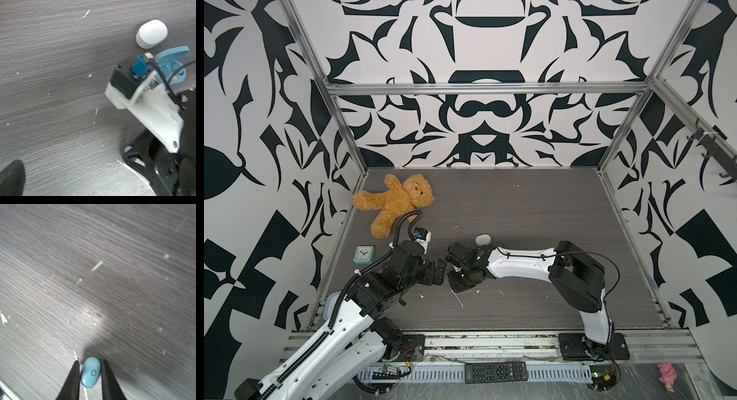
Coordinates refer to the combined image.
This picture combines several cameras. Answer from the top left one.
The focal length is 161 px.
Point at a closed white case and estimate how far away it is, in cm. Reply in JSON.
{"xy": [151, 34], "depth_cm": 29.2}
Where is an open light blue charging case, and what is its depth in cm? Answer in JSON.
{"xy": [173, 65], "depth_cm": 29.0}
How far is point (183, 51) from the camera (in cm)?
26.1
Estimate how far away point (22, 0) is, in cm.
29.6
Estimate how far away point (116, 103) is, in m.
0.18
